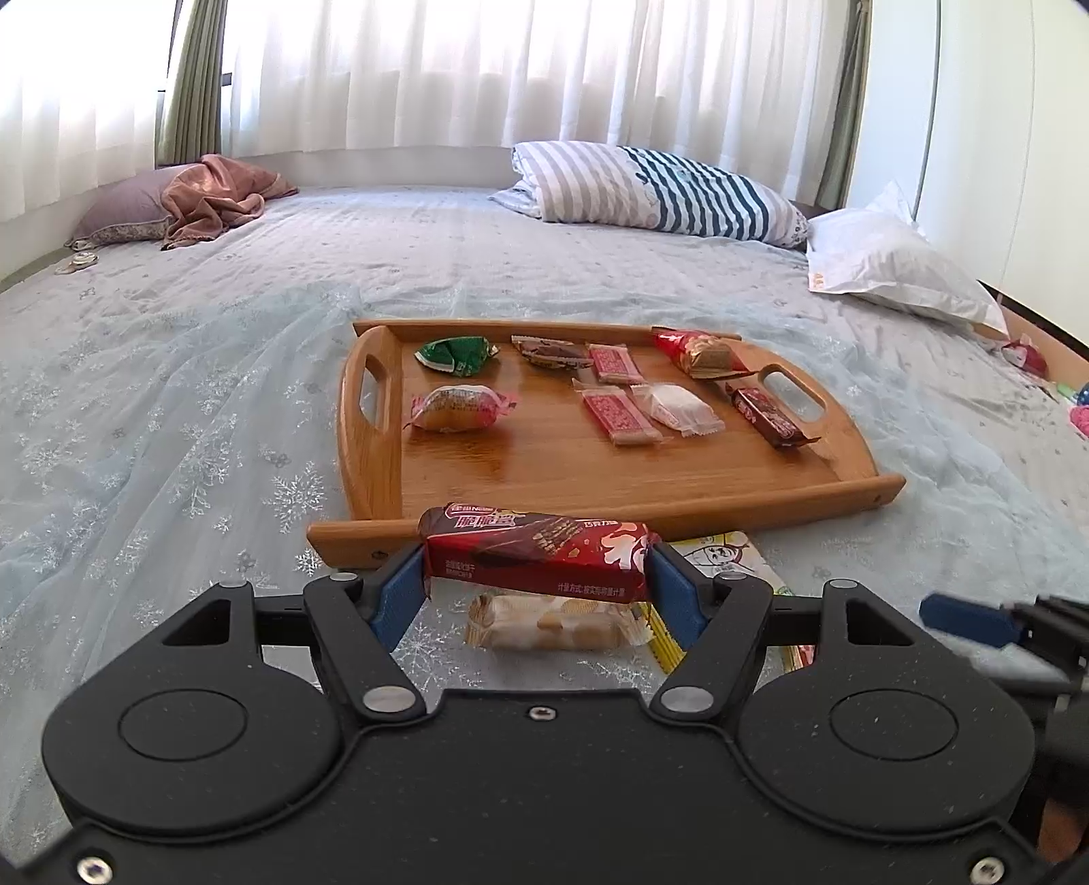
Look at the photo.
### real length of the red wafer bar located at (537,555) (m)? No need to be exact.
0.06

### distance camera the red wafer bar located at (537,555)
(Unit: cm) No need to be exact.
14

